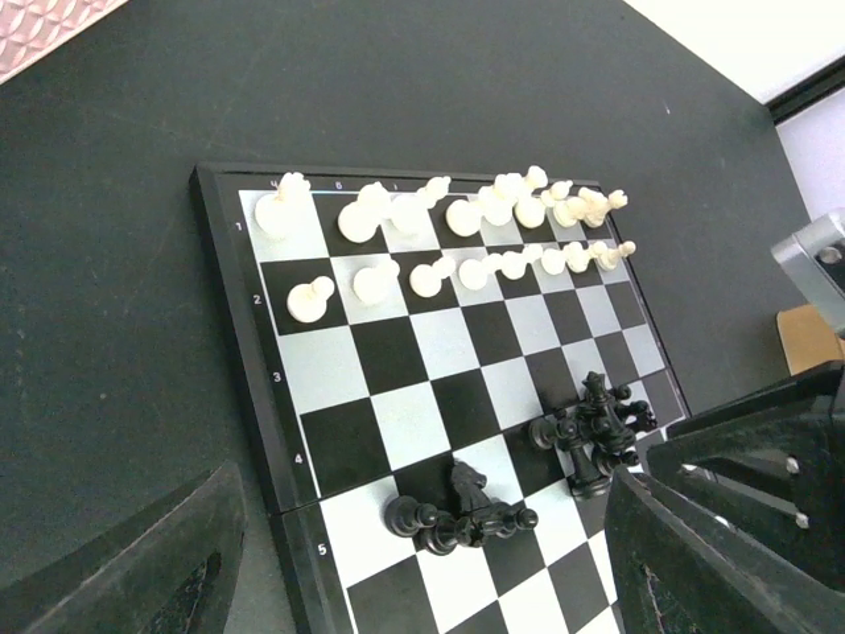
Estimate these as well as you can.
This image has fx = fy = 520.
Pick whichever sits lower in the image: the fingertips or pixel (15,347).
The fingertips
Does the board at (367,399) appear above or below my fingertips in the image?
Above
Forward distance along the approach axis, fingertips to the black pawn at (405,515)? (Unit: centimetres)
~7.5 centimetres
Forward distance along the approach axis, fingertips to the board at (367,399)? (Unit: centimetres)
~10.7 centimetres
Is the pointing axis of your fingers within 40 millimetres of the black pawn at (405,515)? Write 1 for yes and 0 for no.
0
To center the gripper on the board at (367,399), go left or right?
Left
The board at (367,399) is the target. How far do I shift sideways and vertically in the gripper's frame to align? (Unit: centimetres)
2.6 centimetres to the left, 5.1 centimetres down
